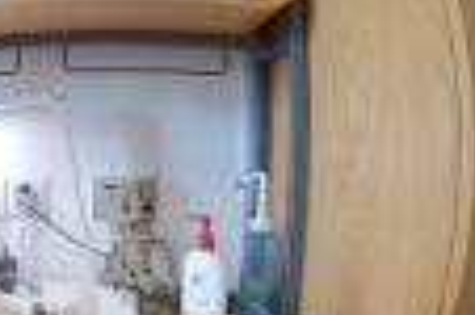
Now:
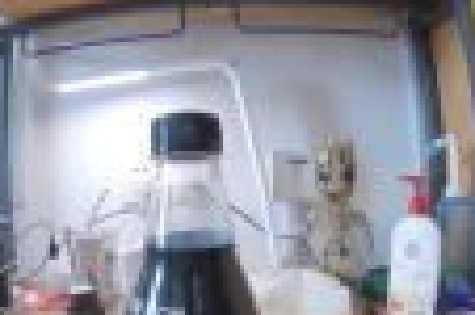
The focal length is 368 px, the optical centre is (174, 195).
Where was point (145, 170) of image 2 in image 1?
out of view
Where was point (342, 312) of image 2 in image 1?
out of view
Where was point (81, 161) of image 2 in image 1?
out of view
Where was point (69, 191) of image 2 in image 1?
out of view
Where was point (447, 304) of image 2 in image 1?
out of view
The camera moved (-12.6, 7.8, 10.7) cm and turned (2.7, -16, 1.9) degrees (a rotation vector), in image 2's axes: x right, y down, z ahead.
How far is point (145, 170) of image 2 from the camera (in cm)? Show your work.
Match in image 1: out of view, so can't triangulate
Estimated depth ≈ 69.3 cm
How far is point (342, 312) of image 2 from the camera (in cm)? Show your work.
Match in image 1: out of view, so can't triangulate
Estimated depth ≈ 41.9 cm
